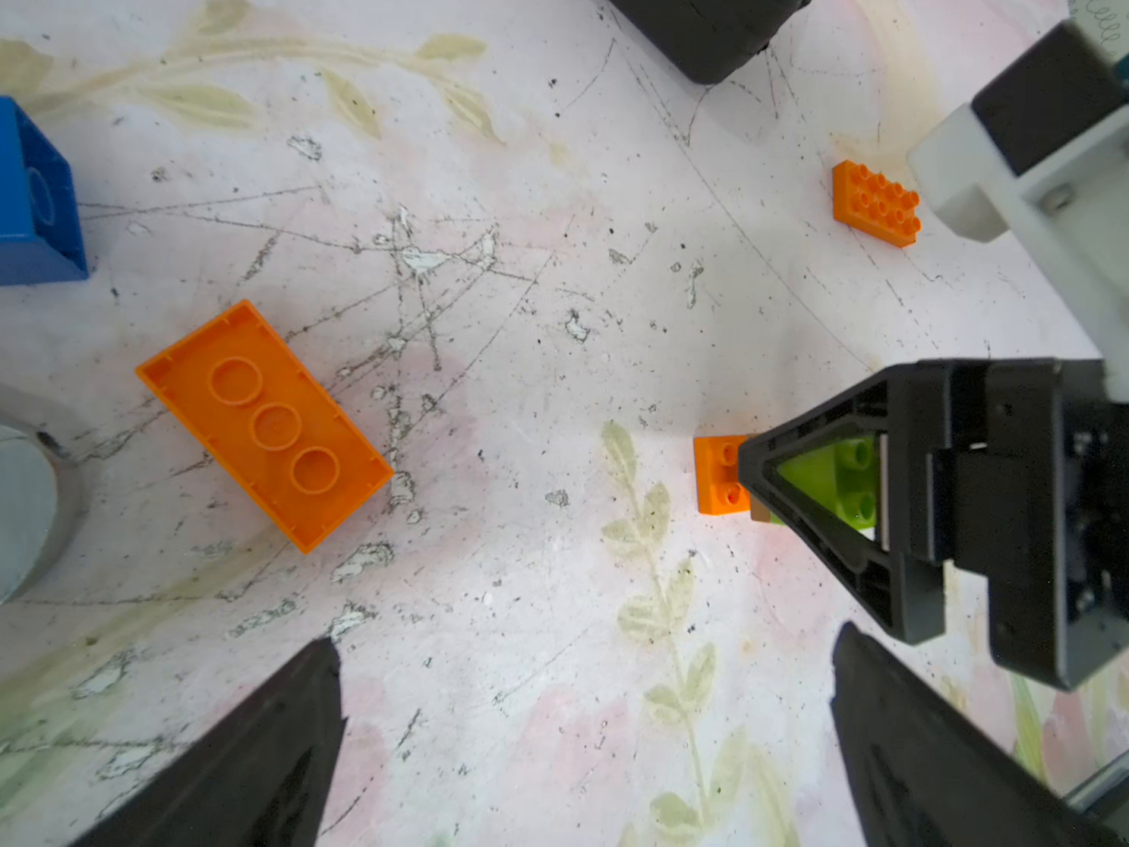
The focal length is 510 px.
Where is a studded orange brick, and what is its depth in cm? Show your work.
Position in the image: (878, 202)
Edge pixels: (862, 231), (887, 178)
Size in the image = sqrt((887 - 862)**2 + (231 - 178)**2) = 59 px
Real size ~ 3.3 cm
Distance = focal length * real size / size in the image = 510 * 3.3 / 59 = 28.5 cm
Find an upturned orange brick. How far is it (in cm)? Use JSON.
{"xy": [266, 424], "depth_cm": 14.5}
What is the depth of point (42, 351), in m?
0.14
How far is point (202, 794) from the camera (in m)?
0.06
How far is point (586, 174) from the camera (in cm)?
22.2
